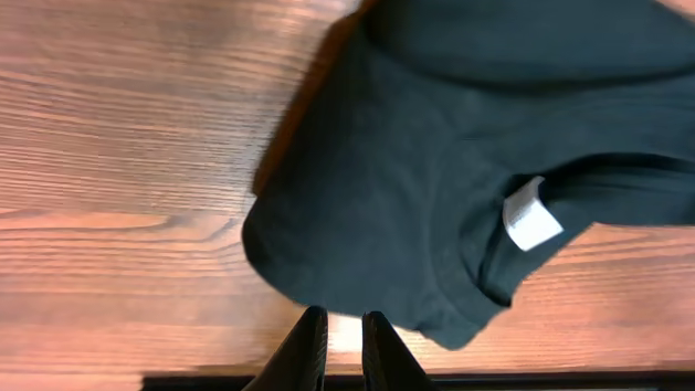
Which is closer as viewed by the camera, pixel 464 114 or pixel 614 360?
pixel 464 114

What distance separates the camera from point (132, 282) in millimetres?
270

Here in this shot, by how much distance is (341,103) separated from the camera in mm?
177

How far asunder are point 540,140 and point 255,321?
0.844ft

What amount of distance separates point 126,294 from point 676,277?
1.520 feet

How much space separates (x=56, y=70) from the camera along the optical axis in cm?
17.8

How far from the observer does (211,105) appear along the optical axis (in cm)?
19.4

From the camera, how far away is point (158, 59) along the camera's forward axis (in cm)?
17.8

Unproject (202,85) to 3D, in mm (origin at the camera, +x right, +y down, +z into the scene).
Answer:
(-76, -57, 187)

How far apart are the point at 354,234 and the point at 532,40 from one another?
0.131 m

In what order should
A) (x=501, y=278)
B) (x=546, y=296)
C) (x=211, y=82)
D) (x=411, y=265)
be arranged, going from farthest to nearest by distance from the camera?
1. (x=546, y=296)
2. (x=501, y=278)
3. (x=411, y=265)
4. (x=211, y=82)

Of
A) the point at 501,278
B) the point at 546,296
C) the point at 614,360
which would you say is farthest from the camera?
the point at 614,360

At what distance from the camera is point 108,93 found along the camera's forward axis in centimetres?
18.6

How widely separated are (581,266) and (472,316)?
0.415 feet

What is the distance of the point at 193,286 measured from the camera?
0.907 feet

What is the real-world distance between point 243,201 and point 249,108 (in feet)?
0.212

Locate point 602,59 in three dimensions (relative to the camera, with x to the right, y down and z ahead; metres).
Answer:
(0.130, -0.069, 0.181)

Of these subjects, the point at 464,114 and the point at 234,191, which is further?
the point at 234,191

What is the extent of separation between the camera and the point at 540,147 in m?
0.198

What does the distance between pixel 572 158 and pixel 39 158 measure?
1.006 ft

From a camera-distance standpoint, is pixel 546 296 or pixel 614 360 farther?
pixel 614 360

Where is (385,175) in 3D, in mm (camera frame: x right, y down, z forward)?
(20, -11, 188)

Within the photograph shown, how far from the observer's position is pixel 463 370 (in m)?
0.380
